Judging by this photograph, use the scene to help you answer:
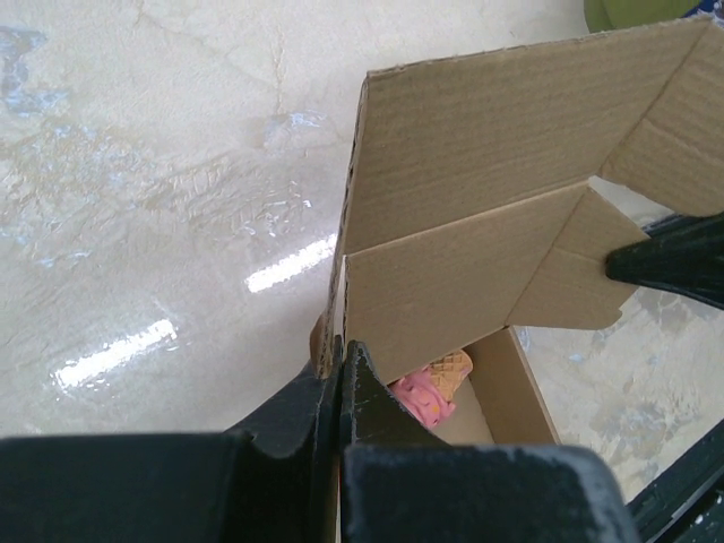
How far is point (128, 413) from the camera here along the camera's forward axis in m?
0.24

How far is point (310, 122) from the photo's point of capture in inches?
11.49

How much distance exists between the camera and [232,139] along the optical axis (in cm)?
27.8

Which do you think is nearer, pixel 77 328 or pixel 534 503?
pixel 534 503

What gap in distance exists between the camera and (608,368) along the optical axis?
32.3 centimetres

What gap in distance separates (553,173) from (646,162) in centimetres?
3.3

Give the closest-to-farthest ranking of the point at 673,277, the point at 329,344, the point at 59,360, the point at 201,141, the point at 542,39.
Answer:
the point at 329,344
the point at 673,277
the point at 59,360
the point at 201,141
the point at 542,39

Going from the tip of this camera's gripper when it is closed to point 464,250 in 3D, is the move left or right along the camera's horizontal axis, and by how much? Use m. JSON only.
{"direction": "right", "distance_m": 0.042}

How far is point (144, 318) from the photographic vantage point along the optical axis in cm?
25.2

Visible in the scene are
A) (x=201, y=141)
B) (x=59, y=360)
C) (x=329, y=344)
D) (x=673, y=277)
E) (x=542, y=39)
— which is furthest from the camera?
(x=542, y=39)

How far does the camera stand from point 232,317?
26.4 centimetres

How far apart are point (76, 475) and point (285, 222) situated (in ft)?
0.83

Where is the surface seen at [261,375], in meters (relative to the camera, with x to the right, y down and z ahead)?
(-0.064, 0.060, 0.264)

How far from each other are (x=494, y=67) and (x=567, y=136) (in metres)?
0.05

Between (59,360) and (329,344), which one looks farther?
(59,360)

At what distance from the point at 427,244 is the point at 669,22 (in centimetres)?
8.8

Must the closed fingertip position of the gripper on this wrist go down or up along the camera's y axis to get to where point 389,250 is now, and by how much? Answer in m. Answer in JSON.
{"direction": "up", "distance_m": 0.032}

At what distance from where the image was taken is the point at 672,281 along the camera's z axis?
6.76 inches

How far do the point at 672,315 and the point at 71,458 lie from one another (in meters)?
0.41

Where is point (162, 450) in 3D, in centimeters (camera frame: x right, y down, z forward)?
(-1.6, 1.3, 3.3)

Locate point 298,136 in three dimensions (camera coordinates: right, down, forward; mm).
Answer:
(-47, -91, 289)

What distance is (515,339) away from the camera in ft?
0.81

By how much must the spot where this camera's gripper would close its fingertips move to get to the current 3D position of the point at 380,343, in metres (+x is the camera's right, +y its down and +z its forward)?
(0.013, 0.003, 0.029)

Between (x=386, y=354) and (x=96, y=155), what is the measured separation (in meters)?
0.21

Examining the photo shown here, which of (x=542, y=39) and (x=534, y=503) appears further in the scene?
(x=542, y=39)

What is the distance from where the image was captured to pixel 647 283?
178mm

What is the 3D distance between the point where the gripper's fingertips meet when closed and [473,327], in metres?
0.09
